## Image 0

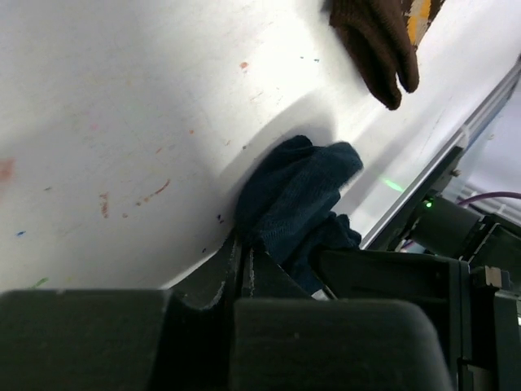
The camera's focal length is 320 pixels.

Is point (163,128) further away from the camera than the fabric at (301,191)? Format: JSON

{"answer": false}

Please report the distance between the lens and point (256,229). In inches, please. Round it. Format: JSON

{"answer_in": 5}

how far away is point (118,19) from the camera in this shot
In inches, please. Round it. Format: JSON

{"answer_in": 3}

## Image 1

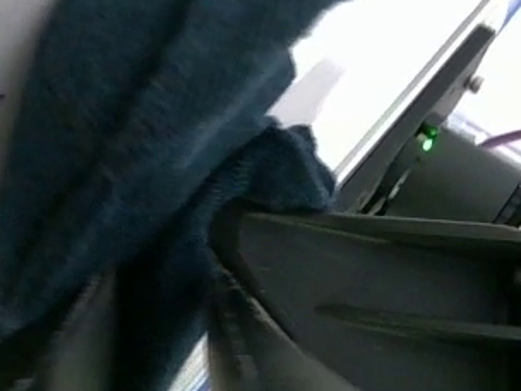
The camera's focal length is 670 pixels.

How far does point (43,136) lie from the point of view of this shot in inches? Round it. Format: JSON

{"answer_in": 4}

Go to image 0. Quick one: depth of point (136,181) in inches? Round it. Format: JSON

{"answer_in": 4}

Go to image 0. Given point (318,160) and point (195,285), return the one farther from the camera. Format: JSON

{"answer": "point (318,160)"}

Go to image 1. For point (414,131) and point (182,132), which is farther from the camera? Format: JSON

{"answer": "point (414,131)"}

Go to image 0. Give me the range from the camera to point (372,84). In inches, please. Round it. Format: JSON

{"answer_in": 6}

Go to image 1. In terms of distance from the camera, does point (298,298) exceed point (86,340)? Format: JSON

{"answer": true}

